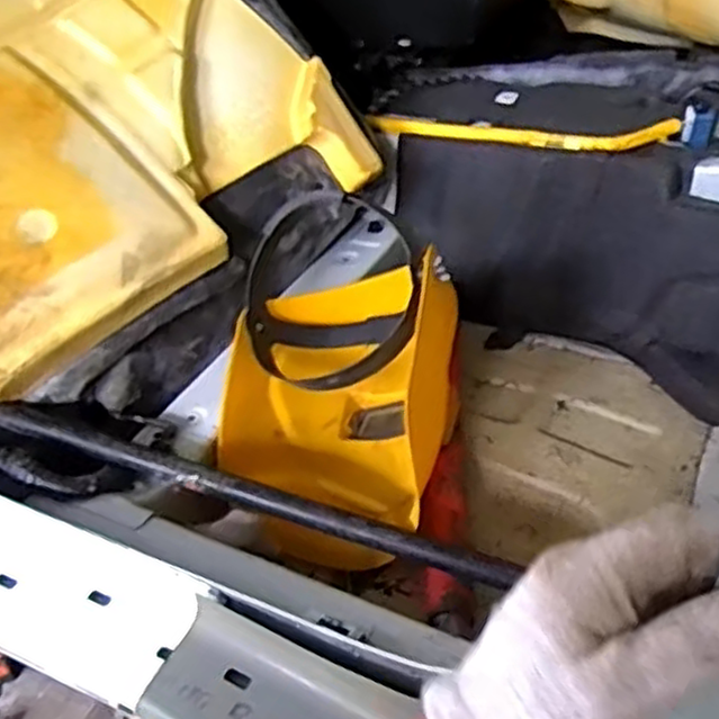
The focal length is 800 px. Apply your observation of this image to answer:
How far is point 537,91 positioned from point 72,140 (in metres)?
0.619

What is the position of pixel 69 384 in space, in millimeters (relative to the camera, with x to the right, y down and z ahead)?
(-288, 27, 816)

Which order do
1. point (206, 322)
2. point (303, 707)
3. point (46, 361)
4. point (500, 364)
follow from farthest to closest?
point (500, 364) → point (206, 322) → point (46, 361) → point (303, 707)

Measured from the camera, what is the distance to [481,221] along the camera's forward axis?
103.1 centimetres

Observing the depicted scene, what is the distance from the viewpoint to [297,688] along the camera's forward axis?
0.534 m

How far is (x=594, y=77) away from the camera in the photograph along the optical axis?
44.64 inches

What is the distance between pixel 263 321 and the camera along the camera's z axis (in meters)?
0.860

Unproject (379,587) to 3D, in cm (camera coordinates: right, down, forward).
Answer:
(1.9, 21.6, 73.9)

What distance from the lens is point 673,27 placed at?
112.1cm

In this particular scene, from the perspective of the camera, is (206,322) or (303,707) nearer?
(303,707)

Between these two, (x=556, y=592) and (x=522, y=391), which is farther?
(x=522, y=391)

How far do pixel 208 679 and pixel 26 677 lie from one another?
2.285 ft

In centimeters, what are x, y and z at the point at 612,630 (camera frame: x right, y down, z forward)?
(8.9, 9.6, 27.2)

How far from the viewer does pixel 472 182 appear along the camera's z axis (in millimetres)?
1033

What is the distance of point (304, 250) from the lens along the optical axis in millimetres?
994

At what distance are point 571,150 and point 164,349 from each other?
0.523 metres

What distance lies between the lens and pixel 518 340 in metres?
1.019

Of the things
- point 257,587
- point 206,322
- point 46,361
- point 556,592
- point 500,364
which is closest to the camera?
point 556,592

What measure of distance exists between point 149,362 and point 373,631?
1.385 ft

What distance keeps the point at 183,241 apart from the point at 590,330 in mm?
500

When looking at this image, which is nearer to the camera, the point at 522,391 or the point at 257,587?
the point at 257,587

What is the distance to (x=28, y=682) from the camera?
1.103 metres

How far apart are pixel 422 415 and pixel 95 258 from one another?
0.369 meters
